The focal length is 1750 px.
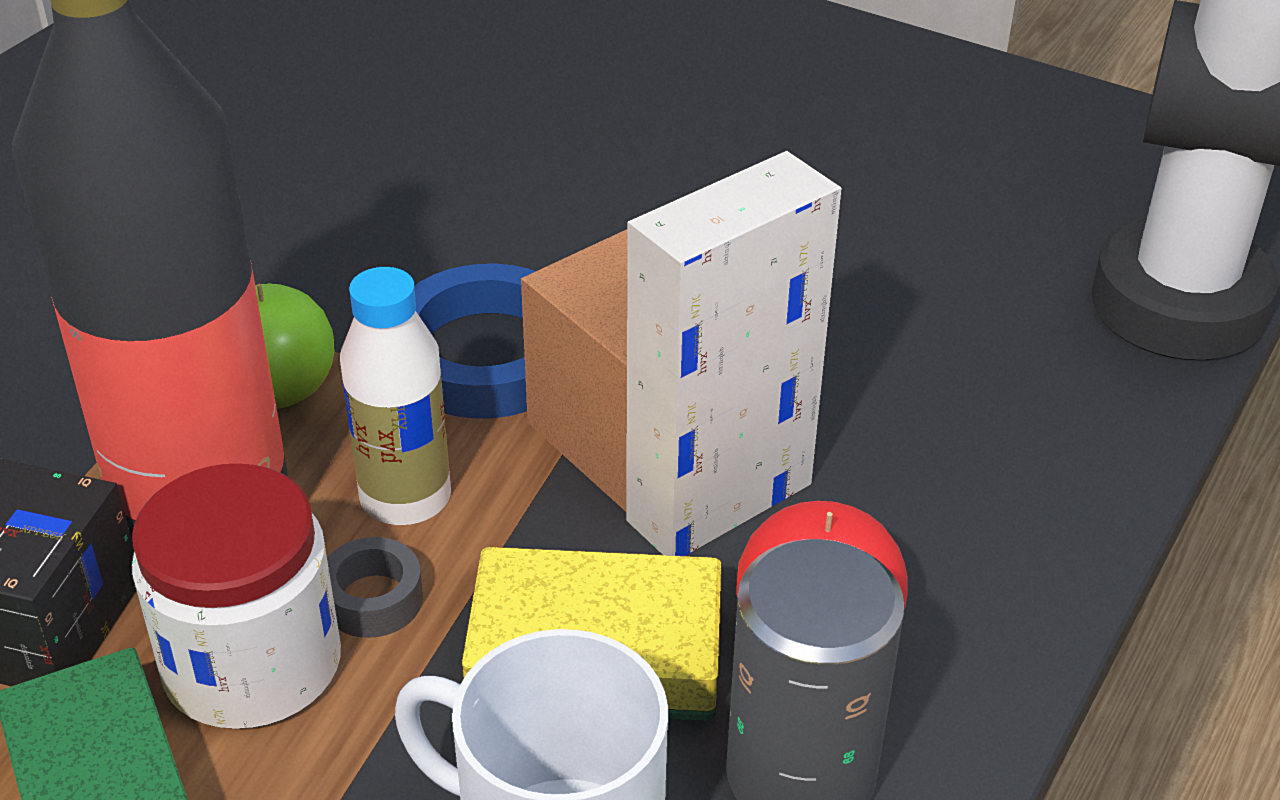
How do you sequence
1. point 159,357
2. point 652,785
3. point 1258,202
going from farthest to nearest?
point 1258,202 > point 159,357 > point 652,785

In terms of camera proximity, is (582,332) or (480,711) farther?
(582,332)

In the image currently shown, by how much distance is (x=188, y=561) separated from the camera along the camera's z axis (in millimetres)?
740

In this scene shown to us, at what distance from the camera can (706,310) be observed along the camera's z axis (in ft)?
2.55

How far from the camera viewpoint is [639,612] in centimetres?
80.7

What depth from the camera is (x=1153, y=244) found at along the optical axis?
98.3 cm

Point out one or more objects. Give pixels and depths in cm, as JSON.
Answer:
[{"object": "box", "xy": [726, 350], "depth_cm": 80.3}]

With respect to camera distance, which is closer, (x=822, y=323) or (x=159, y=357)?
(x=159, y=357)

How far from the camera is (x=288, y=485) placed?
774 mm

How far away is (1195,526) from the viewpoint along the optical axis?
6.378 feet

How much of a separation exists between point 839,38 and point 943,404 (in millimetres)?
395

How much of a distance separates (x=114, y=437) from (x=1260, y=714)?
1.31 meters

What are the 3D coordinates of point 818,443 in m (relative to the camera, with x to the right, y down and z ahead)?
(0.096, 0.023, 0.940)

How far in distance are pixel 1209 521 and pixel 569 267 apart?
1271mm

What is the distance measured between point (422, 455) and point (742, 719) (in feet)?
0.75

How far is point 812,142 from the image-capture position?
1157mm

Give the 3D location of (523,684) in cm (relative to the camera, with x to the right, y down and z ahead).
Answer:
(-4.8, 11.7, 72.1)

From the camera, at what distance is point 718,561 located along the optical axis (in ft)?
2.73
